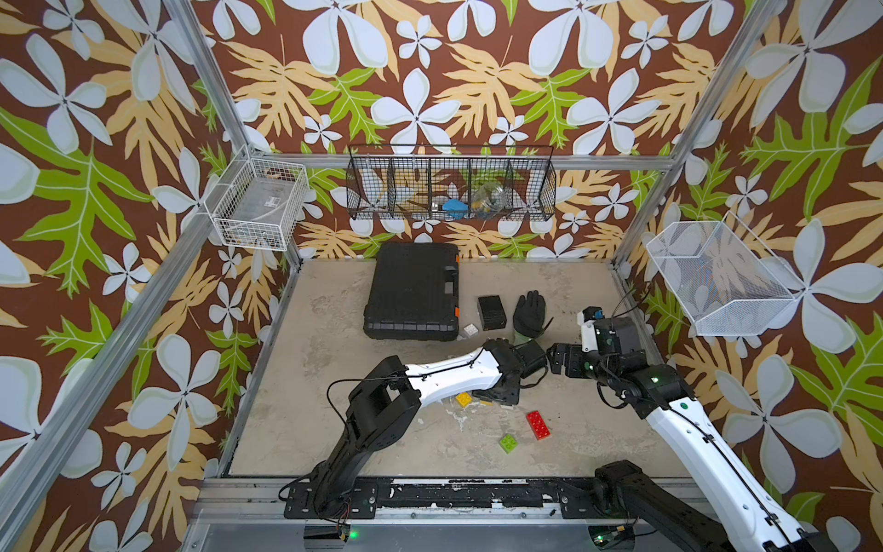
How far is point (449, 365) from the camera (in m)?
0.557
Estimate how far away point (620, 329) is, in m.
0.561
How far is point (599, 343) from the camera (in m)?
0.597
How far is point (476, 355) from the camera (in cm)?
59.2
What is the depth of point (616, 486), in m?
0.640
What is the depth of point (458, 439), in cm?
84.3
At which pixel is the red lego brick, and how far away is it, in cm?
(540, 428), 84.5 cm
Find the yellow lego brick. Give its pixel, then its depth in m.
(464, 399), 0.888 m
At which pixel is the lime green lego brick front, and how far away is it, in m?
(508, 444), 0.819 m
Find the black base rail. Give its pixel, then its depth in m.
(572, 498), 0.752 m
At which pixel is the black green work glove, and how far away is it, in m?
(529, 312), 1.071 m
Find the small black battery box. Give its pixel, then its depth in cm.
(494, 316), 101.8 cm
